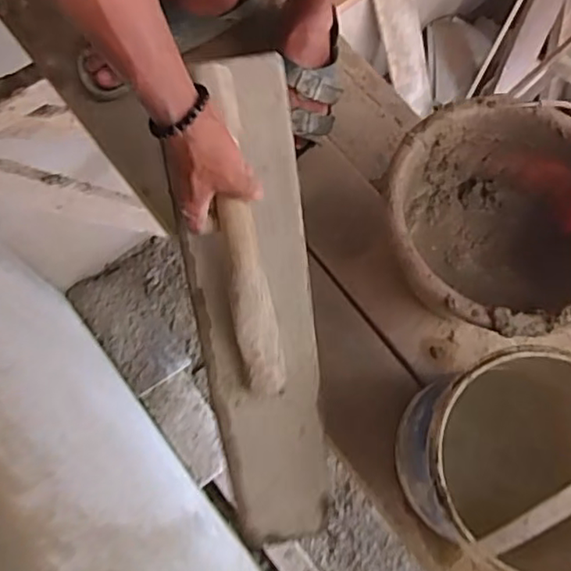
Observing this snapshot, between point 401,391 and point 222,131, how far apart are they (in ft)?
1.197

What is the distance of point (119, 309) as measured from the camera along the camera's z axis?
2.567 meters

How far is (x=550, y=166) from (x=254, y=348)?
39.7 centimetres

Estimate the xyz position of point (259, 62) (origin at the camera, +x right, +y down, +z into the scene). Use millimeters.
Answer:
(-28, -234, 622)

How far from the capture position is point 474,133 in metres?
0.654

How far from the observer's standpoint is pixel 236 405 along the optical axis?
60.4 cm

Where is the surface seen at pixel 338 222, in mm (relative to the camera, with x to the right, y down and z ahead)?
(64, -81, 757)

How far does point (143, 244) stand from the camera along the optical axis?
8.940ft

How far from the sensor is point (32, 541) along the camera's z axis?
2.157 ft

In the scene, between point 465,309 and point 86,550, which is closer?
point 465,309

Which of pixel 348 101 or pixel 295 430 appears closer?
pixel 295 430

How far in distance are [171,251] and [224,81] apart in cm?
219.4

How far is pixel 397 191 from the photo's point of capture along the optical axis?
1.956 ft

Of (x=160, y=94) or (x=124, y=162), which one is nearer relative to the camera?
(x=160, y=94)

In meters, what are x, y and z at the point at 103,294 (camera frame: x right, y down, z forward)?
(-0.776, 0.032, 2.588)

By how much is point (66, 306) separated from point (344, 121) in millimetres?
1907

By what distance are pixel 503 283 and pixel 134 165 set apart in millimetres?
458

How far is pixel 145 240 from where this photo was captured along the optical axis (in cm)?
272.0

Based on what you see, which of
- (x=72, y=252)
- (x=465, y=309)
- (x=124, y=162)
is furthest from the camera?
(x=72, y=252)

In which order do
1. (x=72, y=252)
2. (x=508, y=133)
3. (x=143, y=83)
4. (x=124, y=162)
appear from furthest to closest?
(x=72, y=252) > (x=124, y=162) > (x=508, y=133) > (x=143, y=83)

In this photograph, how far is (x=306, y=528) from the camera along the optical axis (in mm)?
597

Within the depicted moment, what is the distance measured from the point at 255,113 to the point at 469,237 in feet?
0.901

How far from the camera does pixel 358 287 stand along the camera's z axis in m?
0.737
